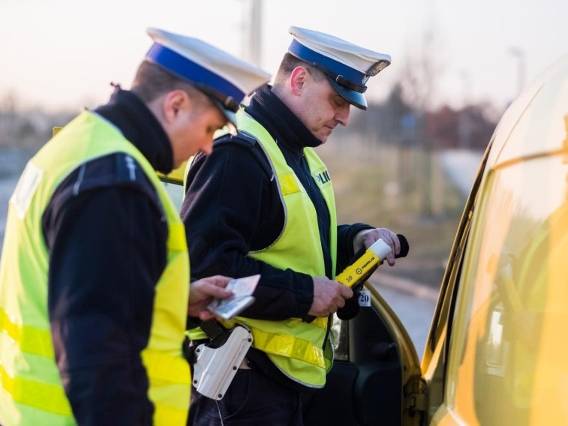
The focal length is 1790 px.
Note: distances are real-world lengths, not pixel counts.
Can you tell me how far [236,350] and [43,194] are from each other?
5.58 feet

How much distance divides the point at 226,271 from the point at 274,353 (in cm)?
40

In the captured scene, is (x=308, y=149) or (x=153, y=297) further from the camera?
(x=308, y=149)

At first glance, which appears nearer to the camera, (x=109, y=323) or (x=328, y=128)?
(x=109, y=323)

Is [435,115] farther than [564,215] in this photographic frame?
Yes

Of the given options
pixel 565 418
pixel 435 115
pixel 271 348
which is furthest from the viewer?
pixel 435 115

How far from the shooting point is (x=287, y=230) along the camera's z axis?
5529 millimetres

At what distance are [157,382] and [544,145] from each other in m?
1.01

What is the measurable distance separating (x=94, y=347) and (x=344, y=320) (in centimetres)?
279

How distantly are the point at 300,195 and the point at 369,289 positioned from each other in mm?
690

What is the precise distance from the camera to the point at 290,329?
5639 millimetres

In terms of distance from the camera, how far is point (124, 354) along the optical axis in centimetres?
363

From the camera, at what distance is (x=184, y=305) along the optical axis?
13.0 ft

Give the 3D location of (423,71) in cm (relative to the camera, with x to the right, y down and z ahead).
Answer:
(322, -326, 4119)

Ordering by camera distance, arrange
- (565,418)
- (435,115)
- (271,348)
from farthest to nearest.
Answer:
(435,115)
(271,348)
(565,418)

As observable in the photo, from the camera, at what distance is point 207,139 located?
162 inches

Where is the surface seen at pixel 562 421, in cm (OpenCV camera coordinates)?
(54, 40, 345)

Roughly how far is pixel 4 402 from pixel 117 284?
0.47 metres

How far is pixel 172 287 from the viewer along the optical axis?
3876 mm

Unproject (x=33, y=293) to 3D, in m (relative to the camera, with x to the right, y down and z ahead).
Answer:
(-0.52, 0.17, 3.73)

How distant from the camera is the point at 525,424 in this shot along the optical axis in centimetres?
373

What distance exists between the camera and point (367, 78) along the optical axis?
6.06 meters

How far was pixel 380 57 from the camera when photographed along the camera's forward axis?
6.02 meters
